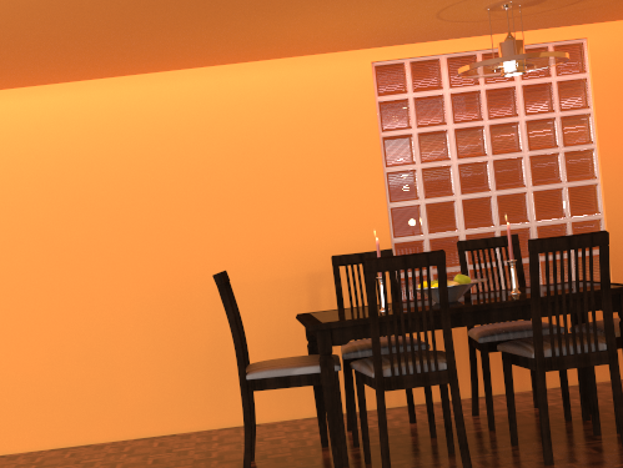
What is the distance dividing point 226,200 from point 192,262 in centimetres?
35

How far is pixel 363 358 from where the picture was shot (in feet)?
13.9

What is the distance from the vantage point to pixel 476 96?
220 inches

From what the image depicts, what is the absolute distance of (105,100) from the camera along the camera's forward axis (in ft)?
17.8

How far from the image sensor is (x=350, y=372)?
4602mm

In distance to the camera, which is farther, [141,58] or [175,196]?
[175,196]

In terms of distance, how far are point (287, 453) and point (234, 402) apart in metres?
0.88

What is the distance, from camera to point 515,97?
561cm

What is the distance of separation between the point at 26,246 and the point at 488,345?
2.29 m

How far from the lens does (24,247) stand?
17.7ft

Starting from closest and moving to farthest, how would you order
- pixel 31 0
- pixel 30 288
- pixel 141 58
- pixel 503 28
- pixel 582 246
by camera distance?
pixel 31 0
pixel 582 246
pixel 141 58
pixel 503 28
pixel 30 288

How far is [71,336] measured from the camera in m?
5.40

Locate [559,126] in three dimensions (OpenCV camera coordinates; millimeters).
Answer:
(1237, -532, 5630)

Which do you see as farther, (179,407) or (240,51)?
(179,407)

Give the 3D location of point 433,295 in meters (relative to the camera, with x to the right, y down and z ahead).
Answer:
(0.48, 0.24, 4.38)

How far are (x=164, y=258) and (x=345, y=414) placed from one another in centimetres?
118

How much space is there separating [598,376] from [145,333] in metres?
2.28

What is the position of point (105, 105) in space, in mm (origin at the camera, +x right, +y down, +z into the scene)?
(-1009, -628, 5426)

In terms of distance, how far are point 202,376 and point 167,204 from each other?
870 millimetres

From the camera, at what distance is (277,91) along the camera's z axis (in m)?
5.49

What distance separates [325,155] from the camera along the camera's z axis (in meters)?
5.51

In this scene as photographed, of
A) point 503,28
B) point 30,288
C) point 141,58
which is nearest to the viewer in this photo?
point 141,58

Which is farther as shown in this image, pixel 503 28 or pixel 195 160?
pixel 195 160
